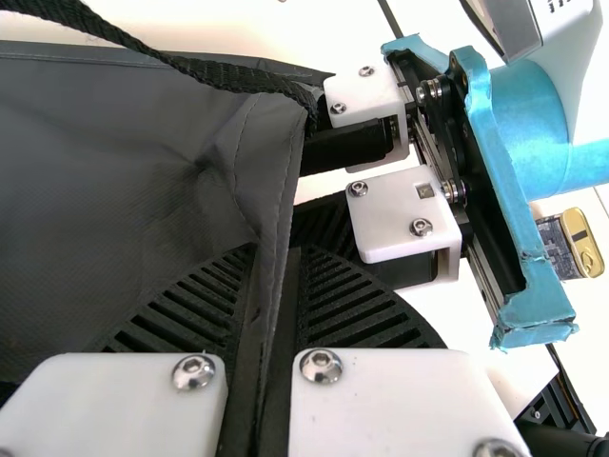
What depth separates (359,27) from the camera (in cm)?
48.6

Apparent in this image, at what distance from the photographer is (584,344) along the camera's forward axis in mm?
531

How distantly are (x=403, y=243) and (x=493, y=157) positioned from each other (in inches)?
1.58

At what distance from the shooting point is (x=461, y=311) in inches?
17.45

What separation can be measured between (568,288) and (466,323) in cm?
22.6

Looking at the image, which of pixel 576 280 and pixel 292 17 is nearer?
pixel 292 17

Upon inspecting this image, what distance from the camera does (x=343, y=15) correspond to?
47.8 centimetres

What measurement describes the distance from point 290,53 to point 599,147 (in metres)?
0.350

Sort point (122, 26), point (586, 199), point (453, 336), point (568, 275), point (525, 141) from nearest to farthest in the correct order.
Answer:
point (525, 141)
point (122, 26)
point (453, 336)
point (568, 275)
point (586, 199)

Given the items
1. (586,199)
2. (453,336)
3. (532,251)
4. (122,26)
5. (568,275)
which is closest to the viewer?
(532,251)

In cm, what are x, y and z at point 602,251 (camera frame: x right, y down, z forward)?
(49.5, 4.9, 61.0)

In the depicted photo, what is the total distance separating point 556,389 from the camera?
1.568 ft

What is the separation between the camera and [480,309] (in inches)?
17.96

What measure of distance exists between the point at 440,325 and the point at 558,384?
21.0 cm

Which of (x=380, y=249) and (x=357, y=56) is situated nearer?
(x=380, y=249)

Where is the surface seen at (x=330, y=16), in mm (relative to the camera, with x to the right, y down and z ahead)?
(33, -260, 467)

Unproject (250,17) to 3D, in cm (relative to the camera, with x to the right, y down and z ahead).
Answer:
(-6.0, -22.9, 41.2)

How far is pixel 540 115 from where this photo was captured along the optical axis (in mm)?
142

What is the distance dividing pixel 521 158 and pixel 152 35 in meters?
0.350

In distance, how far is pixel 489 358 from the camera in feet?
1.455

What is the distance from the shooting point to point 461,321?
1.442 feet

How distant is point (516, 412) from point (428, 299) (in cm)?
18.0
